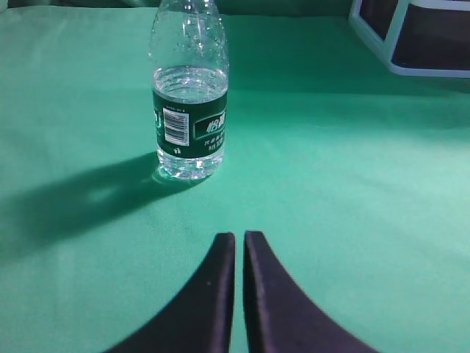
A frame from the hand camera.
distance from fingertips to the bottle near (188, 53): 179 millimetres
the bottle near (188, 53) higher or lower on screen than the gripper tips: higher
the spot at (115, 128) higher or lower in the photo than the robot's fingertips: higher
